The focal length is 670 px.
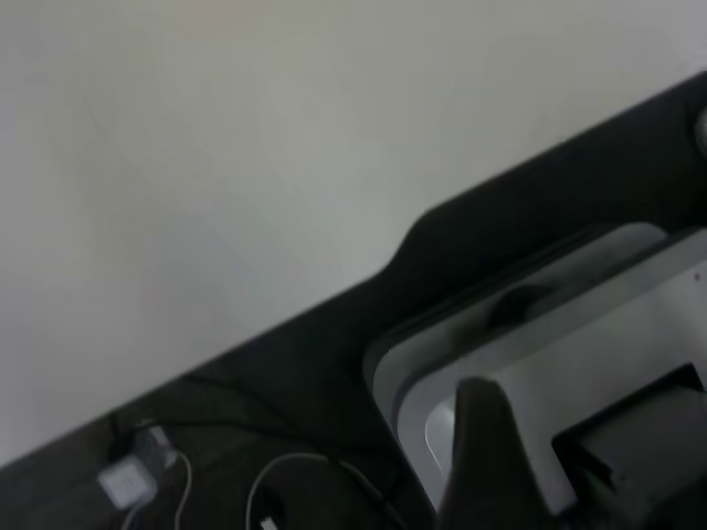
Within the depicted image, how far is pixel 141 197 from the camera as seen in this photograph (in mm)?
467

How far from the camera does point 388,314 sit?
150.3 centimetres

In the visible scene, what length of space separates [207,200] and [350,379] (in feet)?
3.565

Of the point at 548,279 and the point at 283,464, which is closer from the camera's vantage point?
the point at 548,279

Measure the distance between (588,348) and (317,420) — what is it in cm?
79.3

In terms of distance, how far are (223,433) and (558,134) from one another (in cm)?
118.2

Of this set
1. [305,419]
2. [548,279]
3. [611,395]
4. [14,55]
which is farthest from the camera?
[305,419]

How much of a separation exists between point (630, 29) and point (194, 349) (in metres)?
0.395

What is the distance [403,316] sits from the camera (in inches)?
59.50

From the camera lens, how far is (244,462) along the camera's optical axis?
1.516 m

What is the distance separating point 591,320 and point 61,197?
65.9cm

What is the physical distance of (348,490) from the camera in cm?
156.2

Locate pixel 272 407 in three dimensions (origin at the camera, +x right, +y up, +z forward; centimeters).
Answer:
(-19.7, -30.0, 150.4)

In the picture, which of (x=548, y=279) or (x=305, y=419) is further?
(x=305, y=419)

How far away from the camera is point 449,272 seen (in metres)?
1.509

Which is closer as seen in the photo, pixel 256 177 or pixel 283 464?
pixel 256 177

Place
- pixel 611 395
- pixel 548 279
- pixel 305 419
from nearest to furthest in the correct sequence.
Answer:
pixel 611 395
pixel 548 279
pixel 305 419

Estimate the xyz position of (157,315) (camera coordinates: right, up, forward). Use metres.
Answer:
(-0.142, -0.030, 0.475)

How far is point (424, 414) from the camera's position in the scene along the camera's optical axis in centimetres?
89.5

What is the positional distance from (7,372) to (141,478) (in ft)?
3.206

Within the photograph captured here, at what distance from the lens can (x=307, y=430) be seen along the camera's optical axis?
5.002 feet

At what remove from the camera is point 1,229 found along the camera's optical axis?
0.456 metres

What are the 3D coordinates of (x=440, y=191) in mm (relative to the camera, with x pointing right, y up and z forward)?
(58, 60, 497)
